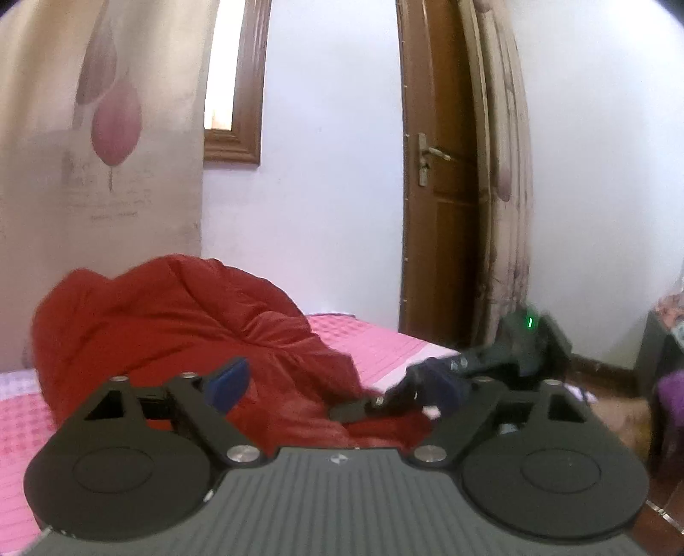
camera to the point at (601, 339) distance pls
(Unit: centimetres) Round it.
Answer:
It's about 123 cm away.
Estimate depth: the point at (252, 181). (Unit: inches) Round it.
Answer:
It's roughly 23 in from the lens.
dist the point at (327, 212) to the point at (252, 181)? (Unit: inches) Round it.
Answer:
Straight line: 8 in.
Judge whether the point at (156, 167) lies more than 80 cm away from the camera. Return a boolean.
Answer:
false
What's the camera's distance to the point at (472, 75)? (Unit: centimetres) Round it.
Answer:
I'd estimate 108 cm.
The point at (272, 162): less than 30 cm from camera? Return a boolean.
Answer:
false
